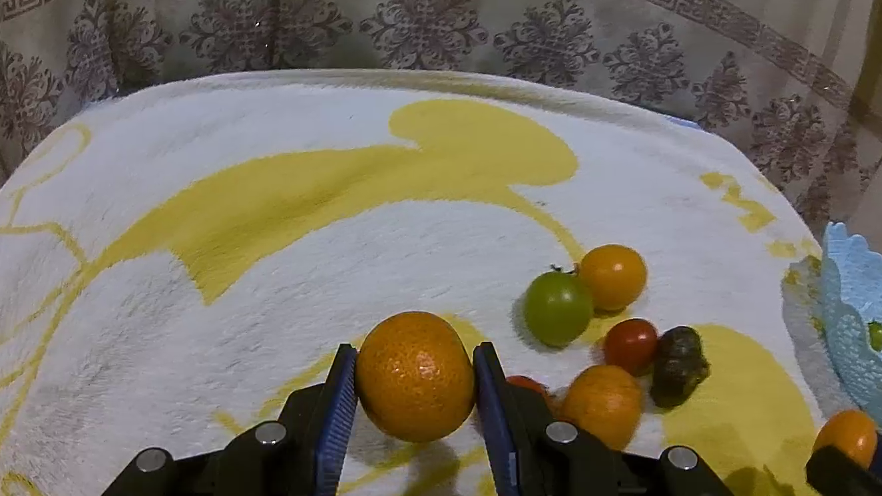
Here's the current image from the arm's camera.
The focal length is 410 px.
Q1. In the camera image, is it false that the green tomato at pixel column 558, row 305 isn't on the orange fruit at pixel column 414, row 368's right?
Options: yes | no
A1. yes

Q2. To bring the camera into contact with one of the orange fruit at pixel column 414, row 368 or the green tomato at pixel column 558, row 305, which needs more travel?
Options: the orange fruit | the green tomato
A2. the green tomato

Q3. Tracing a straight line with your finger from the orange fruit at pixel column 414, row 368 toward the green tomato at pixel column 558, row 305, do you move left or right?
Options: left | right
A3. right

